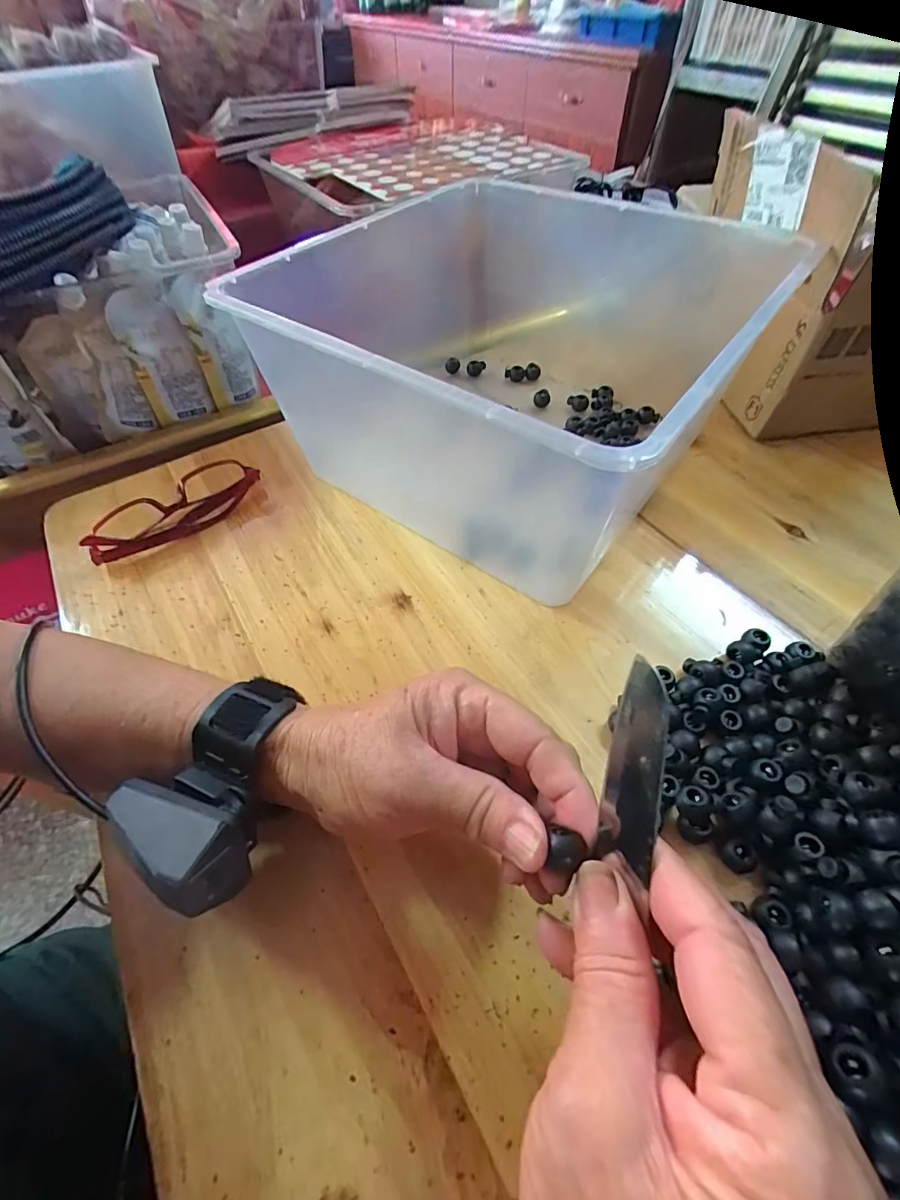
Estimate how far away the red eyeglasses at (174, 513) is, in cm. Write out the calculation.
Opposite edges: (88, 555), (259, 470)
Physical span ≈ 14.7 cm
Span in pixels = √((259 - 88)² + (555 - 470)²) = 191 px
Focal length ≈ 480 px
Depth = focal length · physical span / span in pixels = 480 · 14.7 / 191 = 36.9 cm
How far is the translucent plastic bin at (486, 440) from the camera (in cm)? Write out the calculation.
Opposite edges: (211, 281), (604, 557)
Physical span ≈ 39.6 cm
Span in pixels = √((604 - 211)² + (557 - 281)²) = 480 px
Depth = focal length · physical span / span in pixels = 480 · 39.6 / 480 = 39.6 cm
